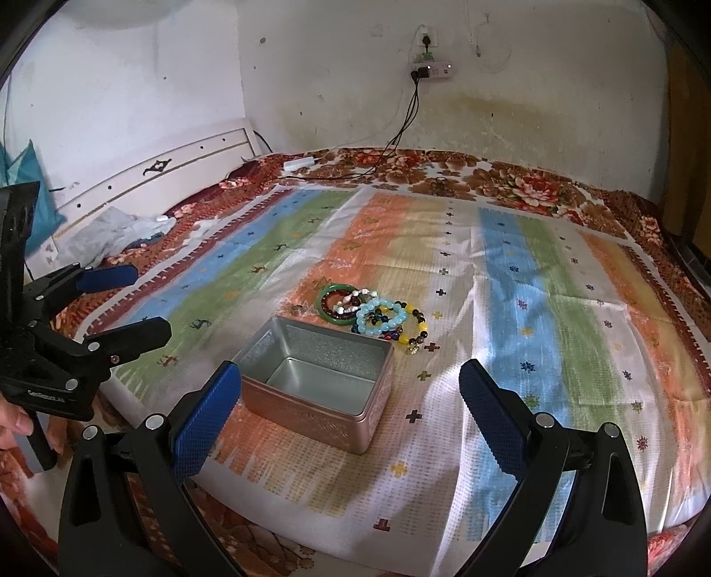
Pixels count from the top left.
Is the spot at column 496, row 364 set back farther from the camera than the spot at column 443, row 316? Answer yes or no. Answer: No.
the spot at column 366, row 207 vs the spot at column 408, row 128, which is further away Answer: The spot at column 408, row 128.
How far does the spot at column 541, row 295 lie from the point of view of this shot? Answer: 394 mm.
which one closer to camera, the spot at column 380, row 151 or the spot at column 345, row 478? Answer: The spot at column 345, row 478.
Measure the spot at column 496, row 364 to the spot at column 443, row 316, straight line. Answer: 104 mm.
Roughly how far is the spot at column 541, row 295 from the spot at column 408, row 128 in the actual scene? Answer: 921 mm.
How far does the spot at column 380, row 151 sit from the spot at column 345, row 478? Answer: 1176 mm.
